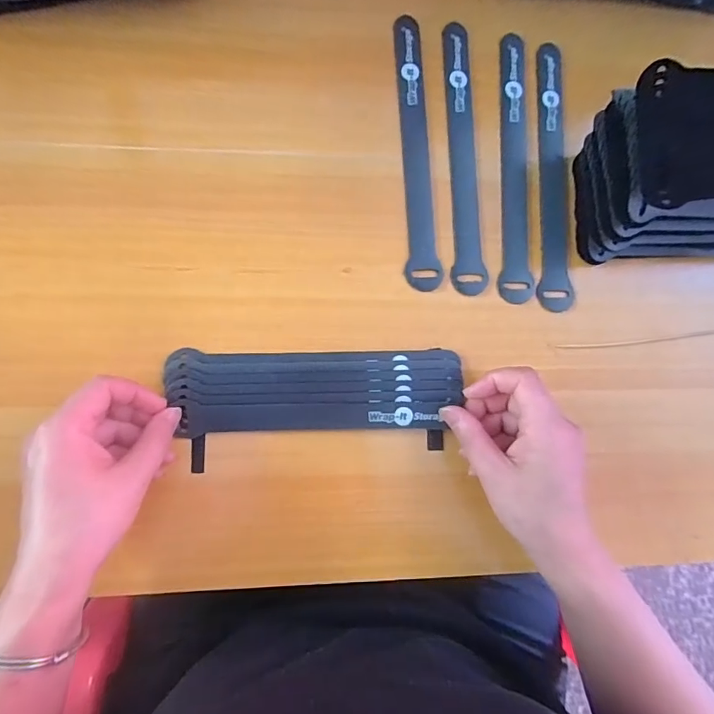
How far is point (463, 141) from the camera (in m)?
0.35
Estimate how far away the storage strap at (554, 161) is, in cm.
34.9
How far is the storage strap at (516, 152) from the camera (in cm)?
34.7
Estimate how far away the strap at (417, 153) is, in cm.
34.7
